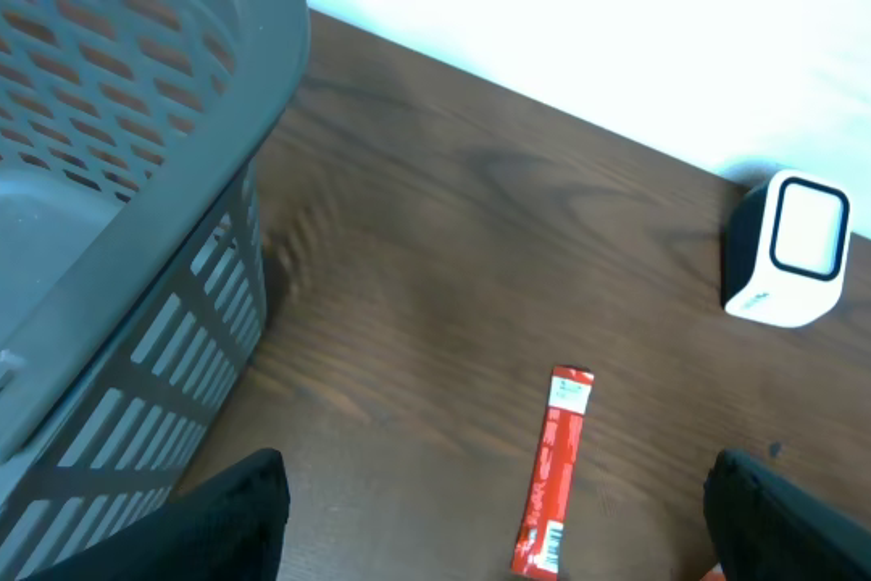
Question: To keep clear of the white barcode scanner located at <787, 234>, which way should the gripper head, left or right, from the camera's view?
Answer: left

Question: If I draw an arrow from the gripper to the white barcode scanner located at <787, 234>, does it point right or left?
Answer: right

